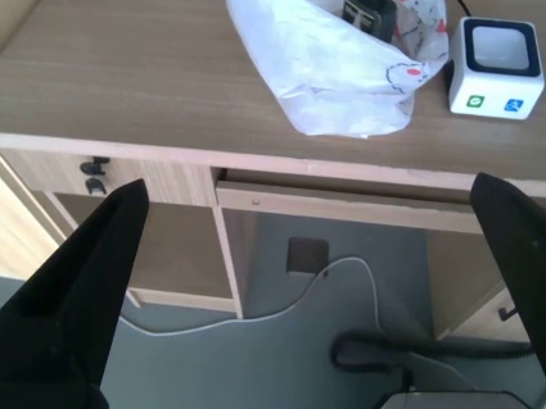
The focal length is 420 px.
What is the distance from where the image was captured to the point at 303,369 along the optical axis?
1.028 m

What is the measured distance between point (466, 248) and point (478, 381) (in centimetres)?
34.6

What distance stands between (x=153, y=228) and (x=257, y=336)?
1.278ft

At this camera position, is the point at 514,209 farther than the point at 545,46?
No

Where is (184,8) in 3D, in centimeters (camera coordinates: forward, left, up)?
(66.3, 13.7, 30.5)

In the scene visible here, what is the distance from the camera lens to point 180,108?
53.6 centimetres

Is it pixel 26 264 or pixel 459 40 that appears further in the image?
pixel 26 264

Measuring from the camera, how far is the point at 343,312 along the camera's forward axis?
3.653 ft

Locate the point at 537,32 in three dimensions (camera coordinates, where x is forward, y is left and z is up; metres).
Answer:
(0.645, -0.399, 0.259)

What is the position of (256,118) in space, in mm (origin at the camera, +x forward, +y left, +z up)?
(527, 20, 105)

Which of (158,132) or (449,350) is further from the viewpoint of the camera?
(449,350)

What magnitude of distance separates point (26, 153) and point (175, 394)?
68.4cm

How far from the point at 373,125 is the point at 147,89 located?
0.292 meters

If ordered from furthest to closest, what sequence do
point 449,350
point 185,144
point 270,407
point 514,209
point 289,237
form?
point 289,237, point 449,350, point 270,407, point 185,144, point 514,209

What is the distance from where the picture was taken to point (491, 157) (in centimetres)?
50.1

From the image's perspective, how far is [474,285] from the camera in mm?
882

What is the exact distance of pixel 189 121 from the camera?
524mm

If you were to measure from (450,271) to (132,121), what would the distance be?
32.17 inches

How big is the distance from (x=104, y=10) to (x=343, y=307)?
0.861 m

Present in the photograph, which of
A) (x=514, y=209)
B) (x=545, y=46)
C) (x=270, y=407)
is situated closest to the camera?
(x=514, y=209)

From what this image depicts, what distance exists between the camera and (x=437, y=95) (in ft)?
1.824

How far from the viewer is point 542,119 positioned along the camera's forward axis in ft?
1.766

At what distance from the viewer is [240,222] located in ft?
2.888
